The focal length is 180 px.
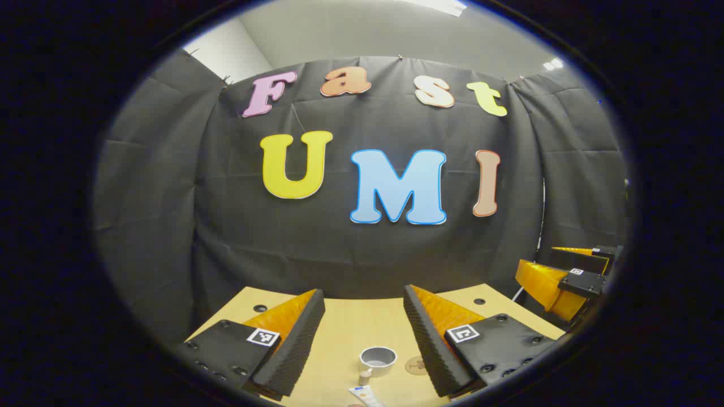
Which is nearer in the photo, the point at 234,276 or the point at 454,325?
the point at 454,325

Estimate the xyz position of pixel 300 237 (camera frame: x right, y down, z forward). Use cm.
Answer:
(-28.1, 16.4, 78.8)

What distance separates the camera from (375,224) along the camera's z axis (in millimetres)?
780

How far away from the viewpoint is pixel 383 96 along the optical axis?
80.3 cm

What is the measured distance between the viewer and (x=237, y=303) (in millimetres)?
527

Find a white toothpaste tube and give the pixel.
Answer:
(363, 394)

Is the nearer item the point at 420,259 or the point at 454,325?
the point at 454,325

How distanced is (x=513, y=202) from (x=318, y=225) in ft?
3.467

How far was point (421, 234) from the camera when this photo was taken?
30.28 inches

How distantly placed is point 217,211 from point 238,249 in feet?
0.911

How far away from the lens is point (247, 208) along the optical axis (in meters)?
0.789

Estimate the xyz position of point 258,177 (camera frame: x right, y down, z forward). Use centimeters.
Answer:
(-51.8, -16.0, 79.7)

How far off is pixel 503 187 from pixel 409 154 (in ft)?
1.888

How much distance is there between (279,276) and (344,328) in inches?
17.93

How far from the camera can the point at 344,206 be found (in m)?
0.789

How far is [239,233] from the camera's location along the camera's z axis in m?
0.778

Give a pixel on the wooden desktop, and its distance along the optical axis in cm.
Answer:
(350, 322), 54.3 cm

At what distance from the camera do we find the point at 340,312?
60.6cm

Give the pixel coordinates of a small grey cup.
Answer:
(377, 357)

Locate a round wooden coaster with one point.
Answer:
(417,366)
